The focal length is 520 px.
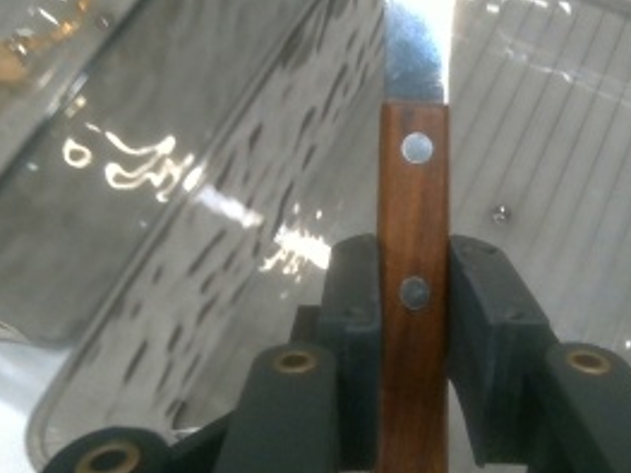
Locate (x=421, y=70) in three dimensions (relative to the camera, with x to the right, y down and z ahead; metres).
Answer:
(0.018, -0.028, 0.087)

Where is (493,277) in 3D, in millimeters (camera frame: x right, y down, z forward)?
(27, 6, 77)

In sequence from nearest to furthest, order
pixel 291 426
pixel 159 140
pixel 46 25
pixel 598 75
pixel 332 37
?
pixel 291 426 → pixel 332 37 → pixel 159 140 → pixel 598 75 → pixel 46 25

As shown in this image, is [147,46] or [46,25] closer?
[147,46]

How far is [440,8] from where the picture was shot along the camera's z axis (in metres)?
0.089

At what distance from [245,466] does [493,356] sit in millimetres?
35

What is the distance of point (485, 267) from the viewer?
80 mm

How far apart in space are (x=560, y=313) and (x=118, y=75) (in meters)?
0.168

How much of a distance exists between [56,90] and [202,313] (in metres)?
0.133

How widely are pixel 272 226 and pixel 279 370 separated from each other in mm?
132

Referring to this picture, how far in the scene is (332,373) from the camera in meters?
0.064

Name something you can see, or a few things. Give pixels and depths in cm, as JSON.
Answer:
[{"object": "knife handle", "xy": [411, 207], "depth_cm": 8.4}, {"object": "bin", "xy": [627, 171], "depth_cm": 20.1}]

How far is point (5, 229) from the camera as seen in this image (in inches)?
5.70

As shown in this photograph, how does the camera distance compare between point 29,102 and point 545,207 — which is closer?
point 545,207

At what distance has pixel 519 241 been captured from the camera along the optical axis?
0.196 meters

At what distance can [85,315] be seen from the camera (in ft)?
0.648

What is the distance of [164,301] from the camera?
145 mm

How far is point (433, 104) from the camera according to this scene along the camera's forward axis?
84mm
